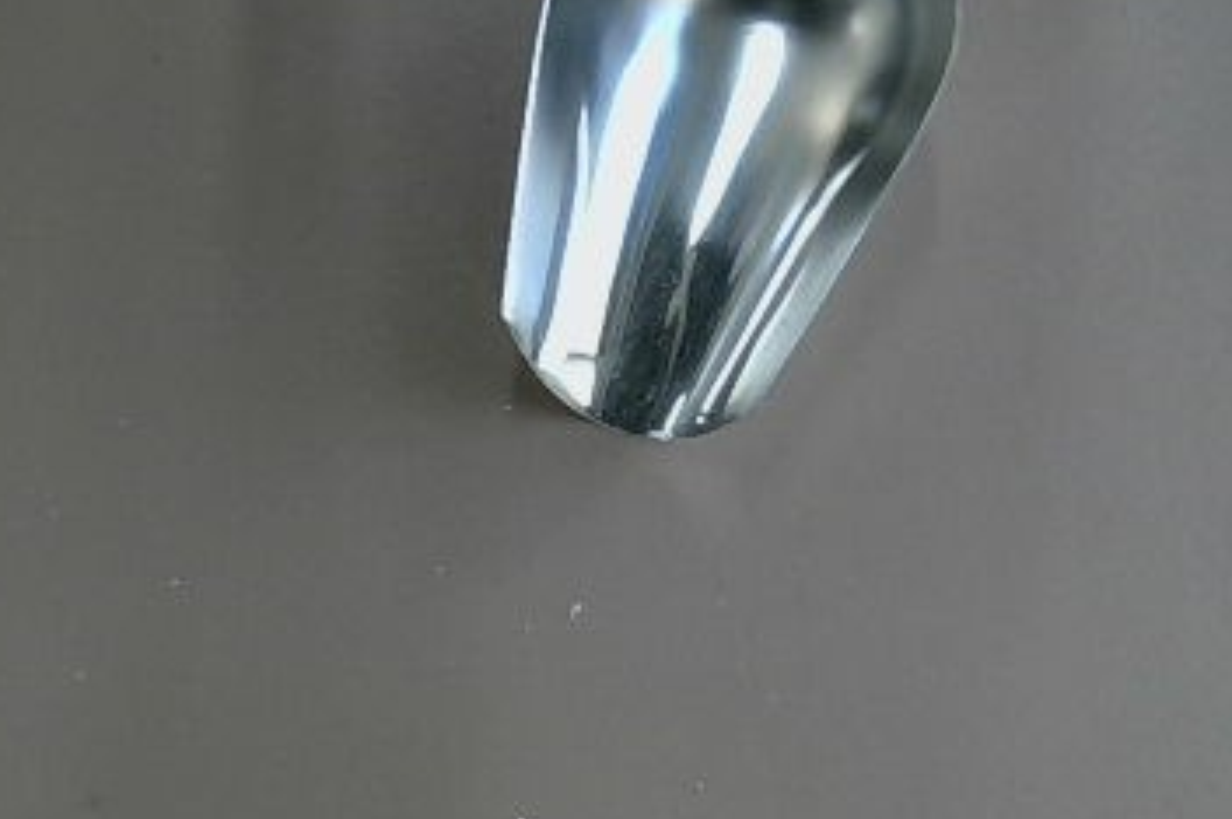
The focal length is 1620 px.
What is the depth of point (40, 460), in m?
0.41
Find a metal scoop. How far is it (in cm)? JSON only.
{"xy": [750, 1], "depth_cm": 39.8}
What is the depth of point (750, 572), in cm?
40.5
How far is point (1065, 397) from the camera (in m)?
0.41
